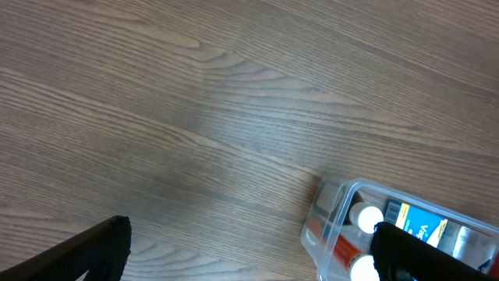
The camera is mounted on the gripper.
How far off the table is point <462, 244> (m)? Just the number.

0.050

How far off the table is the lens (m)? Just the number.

0.360

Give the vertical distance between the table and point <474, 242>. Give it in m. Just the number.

0.051

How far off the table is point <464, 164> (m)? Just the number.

0.000

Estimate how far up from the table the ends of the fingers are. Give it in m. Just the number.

0.267

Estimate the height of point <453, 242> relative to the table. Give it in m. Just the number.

0.046

